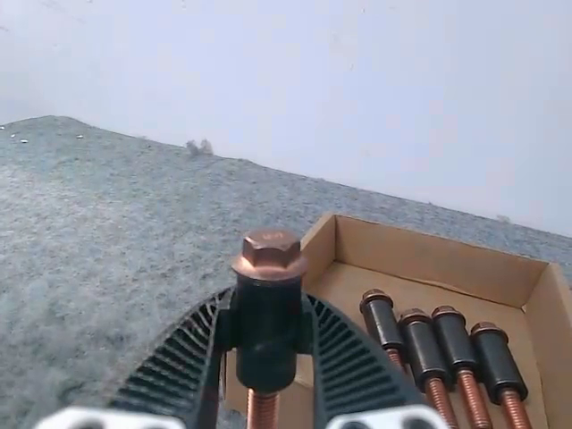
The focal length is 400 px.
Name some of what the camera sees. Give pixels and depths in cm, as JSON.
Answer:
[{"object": "box", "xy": [536, 299], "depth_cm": 25.5}, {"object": "black sleeve", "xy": [266, 320], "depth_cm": 10.8}]

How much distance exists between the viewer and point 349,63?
0.420m

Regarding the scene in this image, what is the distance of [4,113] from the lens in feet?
2.412

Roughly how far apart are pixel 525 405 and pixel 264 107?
0.392 m

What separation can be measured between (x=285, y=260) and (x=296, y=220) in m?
0.279

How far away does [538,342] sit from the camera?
0.771 ft

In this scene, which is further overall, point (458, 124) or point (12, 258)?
point (458, 124)

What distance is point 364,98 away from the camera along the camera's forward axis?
42.6 cm

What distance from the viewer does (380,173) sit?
450 millimetres

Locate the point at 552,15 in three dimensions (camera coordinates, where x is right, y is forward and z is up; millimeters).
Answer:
(212, 329, 164)

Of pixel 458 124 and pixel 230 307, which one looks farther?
pixel 458 124

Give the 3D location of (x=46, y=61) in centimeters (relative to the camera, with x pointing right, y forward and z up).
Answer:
(-38.9, 63.1, 24.1)

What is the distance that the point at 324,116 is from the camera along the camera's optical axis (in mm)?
454

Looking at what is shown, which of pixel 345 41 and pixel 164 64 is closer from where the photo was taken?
pixel 345 41

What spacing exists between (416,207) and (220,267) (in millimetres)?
224

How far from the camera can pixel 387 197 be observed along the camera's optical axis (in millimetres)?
446

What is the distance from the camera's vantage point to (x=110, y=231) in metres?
0.342

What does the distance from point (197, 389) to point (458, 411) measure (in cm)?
16.2
